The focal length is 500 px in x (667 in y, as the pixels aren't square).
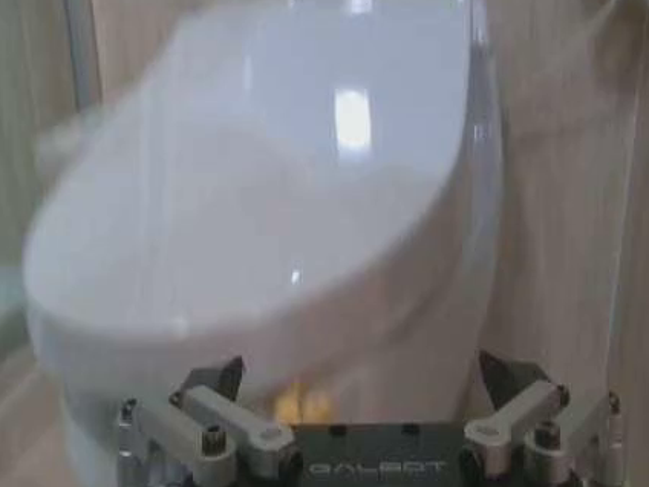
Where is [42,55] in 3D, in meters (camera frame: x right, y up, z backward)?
(-0.566, 0.282, -0.999)

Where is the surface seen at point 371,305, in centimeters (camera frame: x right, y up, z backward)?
(2.9, -2.9, -31.1)

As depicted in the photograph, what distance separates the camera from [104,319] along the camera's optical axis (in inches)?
11.21

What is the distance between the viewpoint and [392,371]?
13.43 inches

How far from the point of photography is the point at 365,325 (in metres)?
0.309

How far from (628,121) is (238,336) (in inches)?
31.79

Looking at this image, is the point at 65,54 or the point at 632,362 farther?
the point at 65,54

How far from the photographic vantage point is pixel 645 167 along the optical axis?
2.516 feet

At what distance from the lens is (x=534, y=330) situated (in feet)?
3.065

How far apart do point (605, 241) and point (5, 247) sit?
1140 millimetres

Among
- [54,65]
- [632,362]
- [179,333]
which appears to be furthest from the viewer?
[54,65]

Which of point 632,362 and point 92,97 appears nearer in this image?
point 632,362

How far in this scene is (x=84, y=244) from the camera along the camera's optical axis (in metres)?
0.370

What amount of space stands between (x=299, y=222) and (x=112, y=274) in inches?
4.93

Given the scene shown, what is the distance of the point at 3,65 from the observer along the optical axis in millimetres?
930

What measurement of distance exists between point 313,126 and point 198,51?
9.27 inches

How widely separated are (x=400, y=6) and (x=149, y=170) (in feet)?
1.085

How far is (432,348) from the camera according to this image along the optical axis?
0.393m

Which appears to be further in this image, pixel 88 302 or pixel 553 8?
pixel 553 8

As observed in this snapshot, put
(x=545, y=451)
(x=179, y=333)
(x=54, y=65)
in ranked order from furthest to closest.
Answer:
(x=54, y=65)
(x=179, y=333)
(x=545, y=451)

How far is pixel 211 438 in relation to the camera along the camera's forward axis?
0.126 m

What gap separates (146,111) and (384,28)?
276 mm

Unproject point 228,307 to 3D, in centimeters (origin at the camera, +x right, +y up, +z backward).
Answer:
(-5.3, -2.6, -28.1)
